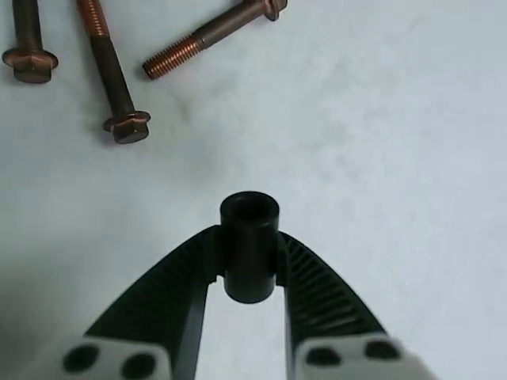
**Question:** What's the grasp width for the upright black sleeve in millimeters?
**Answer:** 21 mm

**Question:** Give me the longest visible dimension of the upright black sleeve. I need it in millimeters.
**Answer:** 41 mm

